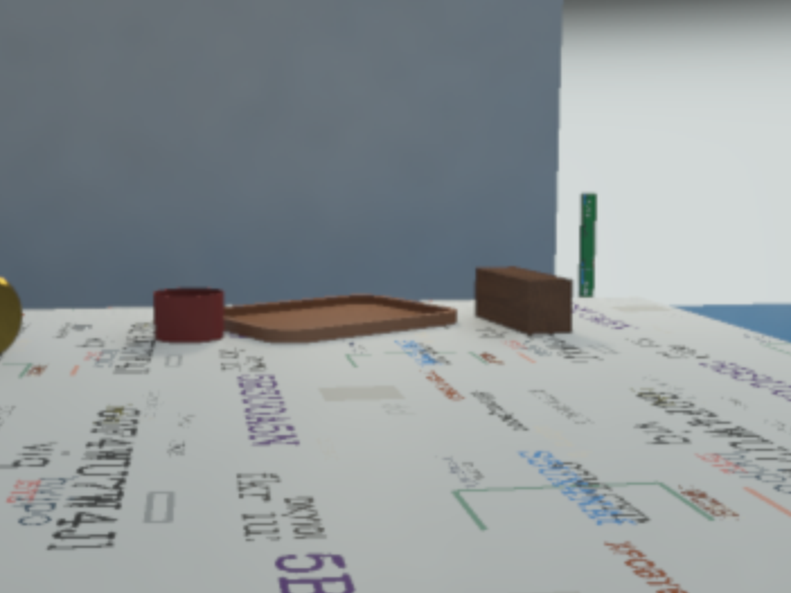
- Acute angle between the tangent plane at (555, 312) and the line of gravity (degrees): 0°
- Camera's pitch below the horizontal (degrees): 8°
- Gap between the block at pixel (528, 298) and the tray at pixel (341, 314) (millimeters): 28 millimeters
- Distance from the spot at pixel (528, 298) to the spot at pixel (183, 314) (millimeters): 303 millimeters
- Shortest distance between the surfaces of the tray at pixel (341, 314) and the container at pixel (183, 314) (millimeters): 10 millimeters
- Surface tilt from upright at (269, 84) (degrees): 0°
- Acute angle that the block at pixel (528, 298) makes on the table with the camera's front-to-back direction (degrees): 19°
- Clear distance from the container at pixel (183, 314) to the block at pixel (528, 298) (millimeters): 260 millimeters
